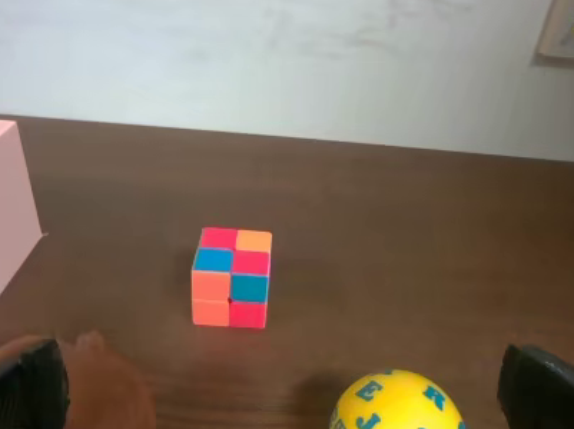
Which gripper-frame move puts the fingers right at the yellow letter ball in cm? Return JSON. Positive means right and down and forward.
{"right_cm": 4.8, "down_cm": 10.4, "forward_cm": 7.6}
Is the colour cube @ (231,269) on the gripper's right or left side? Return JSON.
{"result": "left"}
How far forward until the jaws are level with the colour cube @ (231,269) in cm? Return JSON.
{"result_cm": 18.6}
